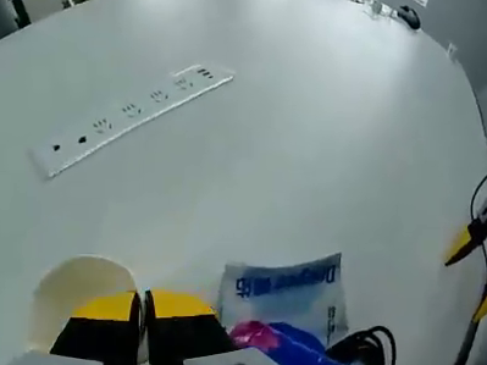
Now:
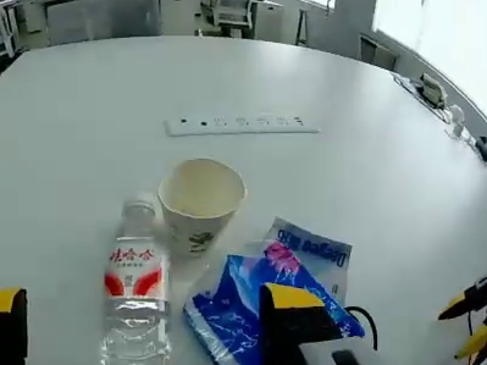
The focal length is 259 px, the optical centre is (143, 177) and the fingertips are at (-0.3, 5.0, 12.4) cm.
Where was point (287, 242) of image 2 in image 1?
[252, 290]
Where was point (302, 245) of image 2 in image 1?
[274, 285]
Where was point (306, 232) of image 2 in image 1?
[276, 269]
